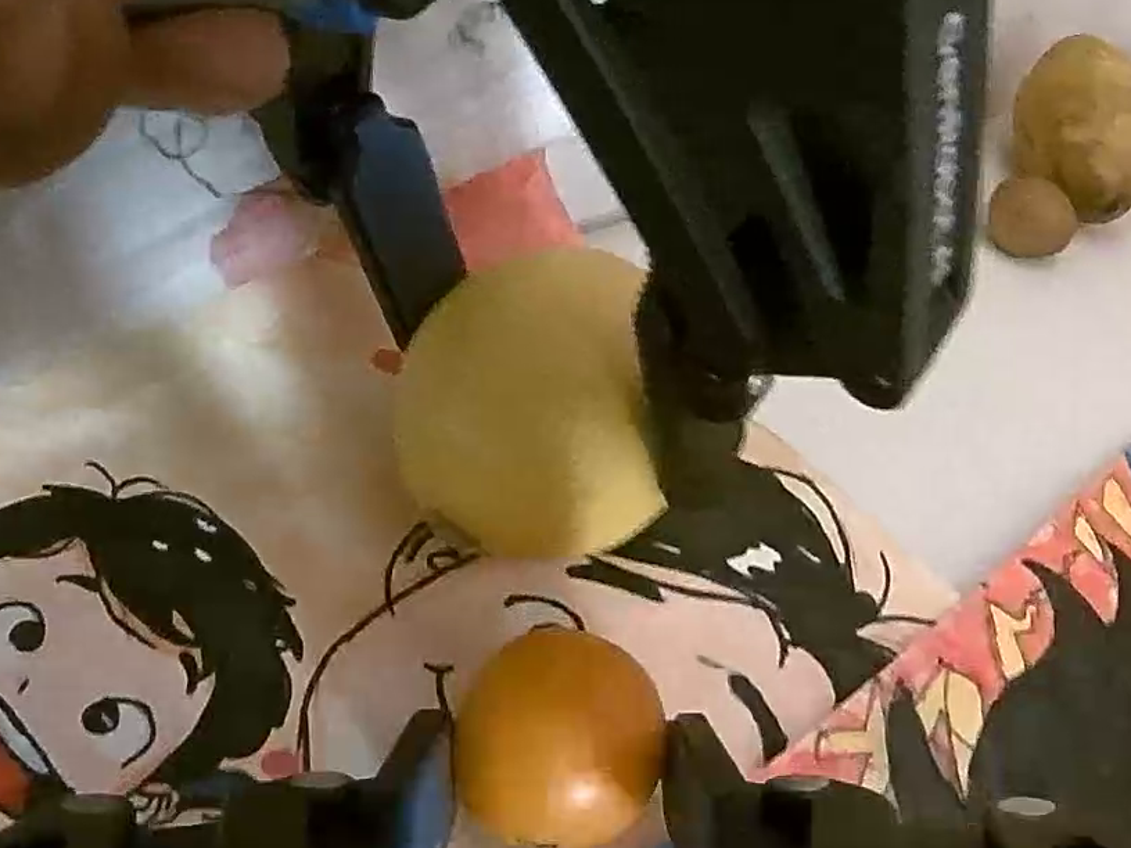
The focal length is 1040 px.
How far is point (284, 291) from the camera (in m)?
0.226
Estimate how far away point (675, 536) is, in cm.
20.9
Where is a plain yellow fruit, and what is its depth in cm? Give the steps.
Position in the image: (520, 409)
Edge pixels: (510, 260), (537, 557)
Size in pixels = sqrt((537 - 510)**2 + (557 - 260)**2) = 298 px
True size ~ 5.2 cm
Distance = focal length * true size / size in pixels = 1040 * 5.2 / 298 = 18.1 cm
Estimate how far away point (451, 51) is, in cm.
18.0
